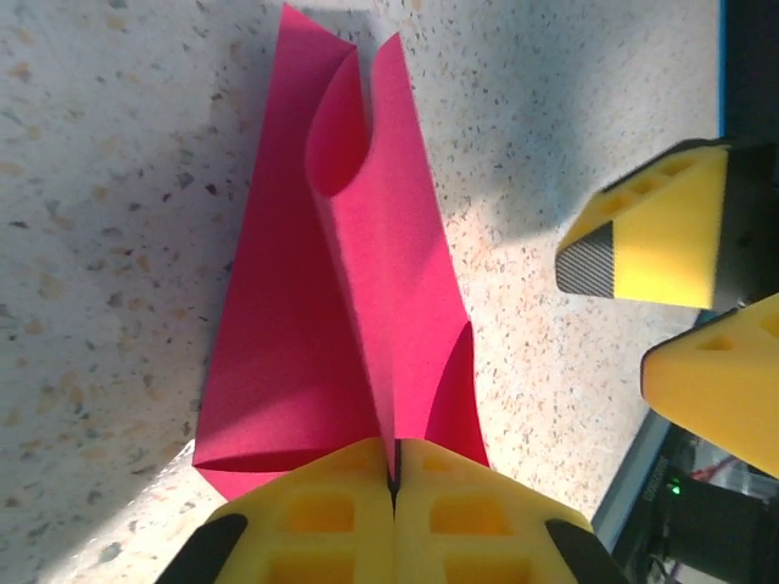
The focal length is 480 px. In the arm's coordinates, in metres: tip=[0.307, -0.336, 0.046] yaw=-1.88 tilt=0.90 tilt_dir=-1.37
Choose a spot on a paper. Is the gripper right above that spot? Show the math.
Paper: pixel (345, 341)
Where the gripper would land: (299, 425)
Offset right in the image ≈ 0.013 m
Offset up in the image ≈ 0.019 m
Image right, in the arm's axes = (cos(yaw), sin(yaw)) = (cos(-1.88), sin(-1.88)) = (-0.304, -0.953)
Image up, in the arm's axes = (-sin(yaw), cos(yaw)) = (0.953, -0.304)
Move = offset right × image right + offset up × image up = 0.013 × (-0.304, -0.953) + 0.019 × (0.953, -0.304) = (0.014, -0.018) m
Target = tip + move = (0.307, -0.336) + (0.014, -0.018) = (0.321, -0.354) m
Length of the move = √(0.014² + (-0.018)²) = 0.023 m
Lined up (within 0.02 m)? 0.023 ≥ 0.02, so no
